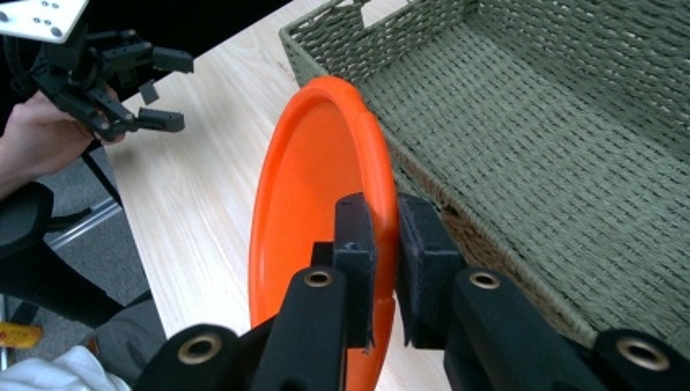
Comparing how far the spot at <144, 100> and the spot at <368, 308> are from the camera, the farther is the spot at <144, 100>.
Comparing how far the spot at <459, 232> and the spot at <357, 201> are from the camera, the farther is the spot at <459, 232>.
Comparing how far the spot at <295, 228> and the spot at <596, 251> are from the camera, the farther is the spot at <596, 251>.
Measured from the camera, the spot at <480, 256> is 0.223 meters away.
Measured point to point, the spot at <368, 308> and the spot at <295, 228> are 0.149 meters apart.
